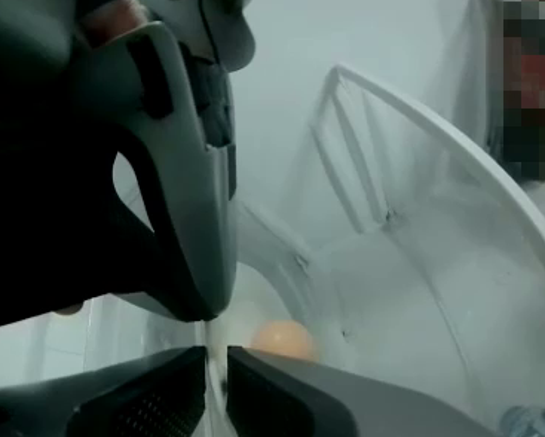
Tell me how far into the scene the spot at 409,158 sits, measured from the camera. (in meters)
Its depth is about 0.288 m.
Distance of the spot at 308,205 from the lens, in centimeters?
The spot at 308,205 sits about 30.3 cm away.
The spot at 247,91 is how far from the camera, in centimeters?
About 17.6 cm.
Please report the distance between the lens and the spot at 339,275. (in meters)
The depth is 0.382 m.
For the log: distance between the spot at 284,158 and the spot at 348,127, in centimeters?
Straight line: 7.3 cm.
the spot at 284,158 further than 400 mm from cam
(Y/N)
N
